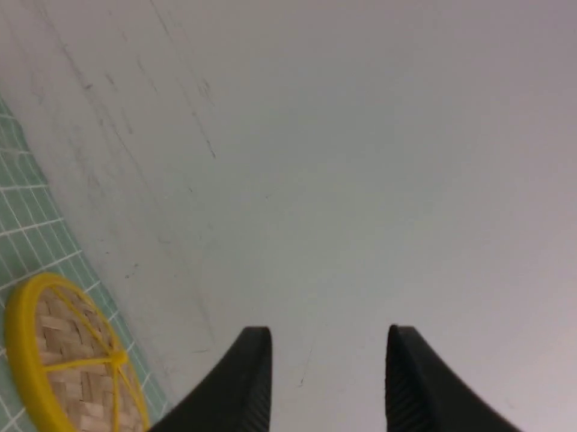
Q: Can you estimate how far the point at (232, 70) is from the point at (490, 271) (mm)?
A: roughly 478mm
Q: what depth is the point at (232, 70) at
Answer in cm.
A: roughly 76.4cm
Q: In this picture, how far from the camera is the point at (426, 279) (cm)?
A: roughly 80.4cm
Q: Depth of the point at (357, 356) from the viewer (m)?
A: roughly 0.815m
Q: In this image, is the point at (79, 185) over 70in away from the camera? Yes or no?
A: no
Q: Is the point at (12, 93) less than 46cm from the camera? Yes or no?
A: no
